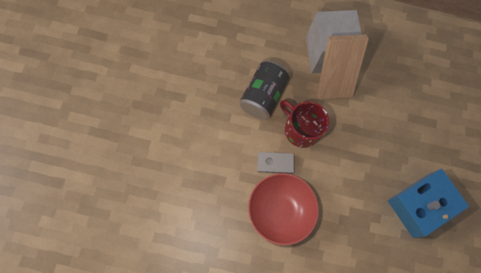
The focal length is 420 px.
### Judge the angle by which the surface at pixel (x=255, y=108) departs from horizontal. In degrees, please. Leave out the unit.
89

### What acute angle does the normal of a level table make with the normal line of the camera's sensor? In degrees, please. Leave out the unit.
17

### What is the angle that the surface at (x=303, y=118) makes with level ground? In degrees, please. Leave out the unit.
0

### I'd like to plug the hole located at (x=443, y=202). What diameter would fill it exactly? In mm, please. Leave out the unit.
18

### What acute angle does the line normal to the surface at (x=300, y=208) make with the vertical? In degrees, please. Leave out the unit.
35

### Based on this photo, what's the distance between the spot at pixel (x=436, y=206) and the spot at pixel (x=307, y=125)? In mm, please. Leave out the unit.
309

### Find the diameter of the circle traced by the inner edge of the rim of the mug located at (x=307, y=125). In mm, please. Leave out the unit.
75

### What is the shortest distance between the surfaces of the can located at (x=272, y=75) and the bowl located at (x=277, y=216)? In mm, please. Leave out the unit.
125

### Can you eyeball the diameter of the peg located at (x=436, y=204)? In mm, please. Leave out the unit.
17

